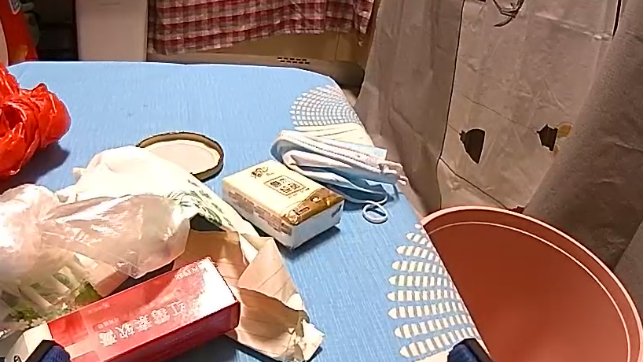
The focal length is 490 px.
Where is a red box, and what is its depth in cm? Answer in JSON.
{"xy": [144, 326], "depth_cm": 22.0}
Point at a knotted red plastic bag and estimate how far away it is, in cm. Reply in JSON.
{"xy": [22, 123], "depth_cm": 34.0}
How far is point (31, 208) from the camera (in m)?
0.226
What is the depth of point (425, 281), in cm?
30.8
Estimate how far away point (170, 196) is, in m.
0.264
